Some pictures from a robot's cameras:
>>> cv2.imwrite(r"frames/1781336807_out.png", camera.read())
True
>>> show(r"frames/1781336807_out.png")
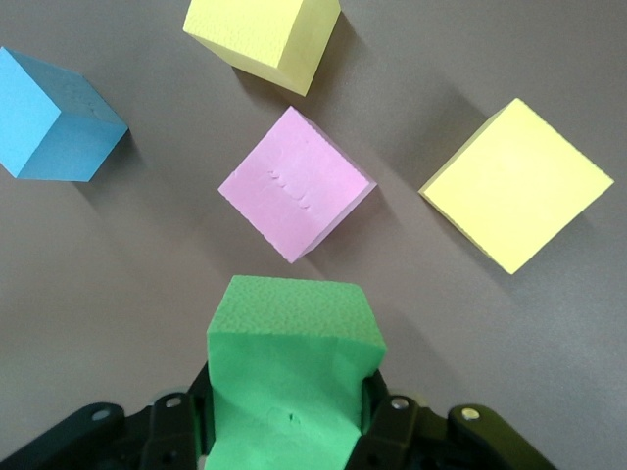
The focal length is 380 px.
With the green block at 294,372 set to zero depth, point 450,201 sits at 6 cm.
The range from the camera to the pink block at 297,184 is 21 cm.
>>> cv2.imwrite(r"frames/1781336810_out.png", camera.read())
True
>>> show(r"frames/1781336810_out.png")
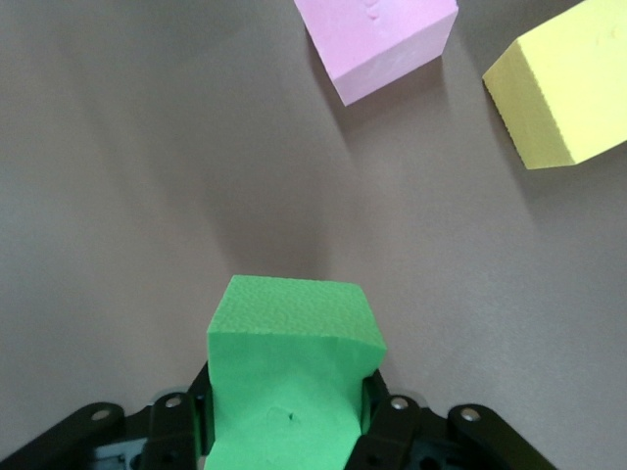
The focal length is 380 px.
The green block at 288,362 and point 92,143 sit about 24 cm from each other.
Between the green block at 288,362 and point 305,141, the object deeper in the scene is point 305,141.
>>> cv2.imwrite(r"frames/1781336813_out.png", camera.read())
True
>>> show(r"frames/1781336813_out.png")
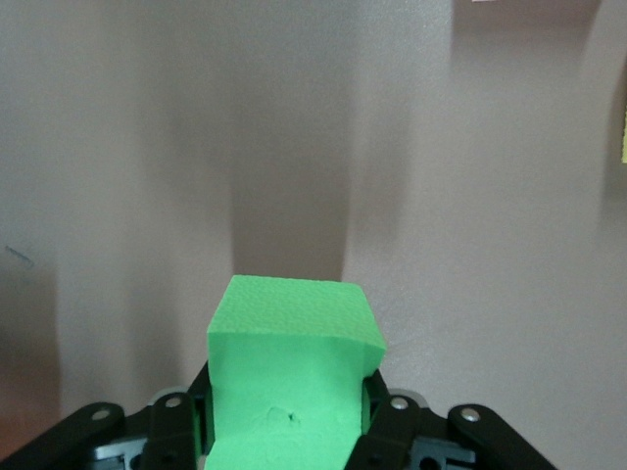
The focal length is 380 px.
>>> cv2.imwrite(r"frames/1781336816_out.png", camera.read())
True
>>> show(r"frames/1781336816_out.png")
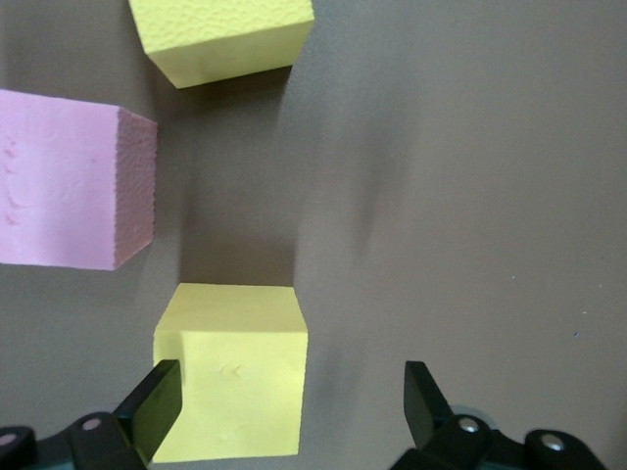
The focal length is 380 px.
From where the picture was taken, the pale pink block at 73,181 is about 13 cm away.
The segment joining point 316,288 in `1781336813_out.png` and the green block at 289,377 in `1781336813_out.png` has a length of 5 cm.
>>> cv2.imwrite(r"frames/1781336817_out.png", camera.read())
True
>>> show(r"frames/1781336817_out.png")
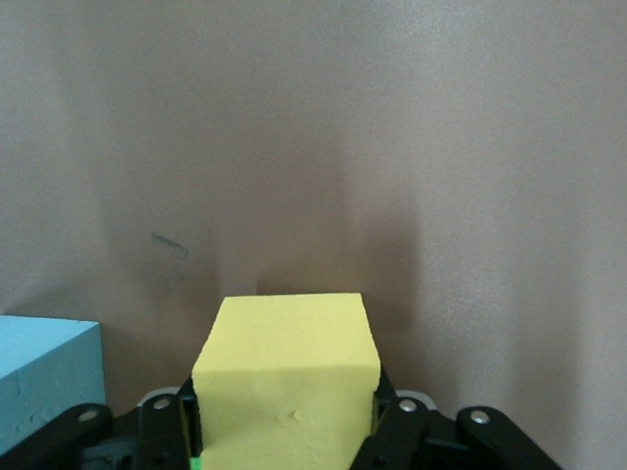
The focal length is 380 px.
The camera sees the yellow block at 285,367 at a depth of 12 cm.
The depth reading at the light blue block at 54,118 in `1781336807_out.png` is 24 cm.
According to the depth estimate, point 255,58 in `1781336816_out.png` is 16 cm from the camera.
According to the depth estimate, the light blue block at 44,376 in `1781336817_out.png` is 16 cm from the camera.
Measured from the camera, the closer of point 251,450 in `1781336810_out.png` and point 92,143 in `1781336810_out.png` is point 251,450 in `1781336810_out.png`.
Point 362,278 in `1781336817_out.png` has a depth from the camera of 17 cm.
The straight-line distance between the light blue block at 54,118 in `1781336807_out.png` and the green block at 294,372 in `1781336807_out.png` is 23 cm.
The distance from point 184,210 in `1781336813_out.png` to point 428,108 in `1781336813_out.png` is 15 cm.
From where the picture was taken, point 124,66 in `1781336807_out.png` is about 29 cm away.
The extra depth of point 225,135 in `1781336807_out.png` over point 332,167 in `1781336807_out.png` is 7 cm.
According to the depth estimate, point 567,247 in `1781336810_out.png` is 22 cm from the camera.
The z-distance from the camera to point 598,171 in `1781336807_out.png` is 17 cm.
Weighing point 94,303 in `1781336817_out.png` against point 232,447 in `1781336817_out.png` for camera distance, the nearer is point 232,447 in `1781336817_out.png`.
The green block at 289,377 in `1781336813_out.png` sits 13 cm from the camera.
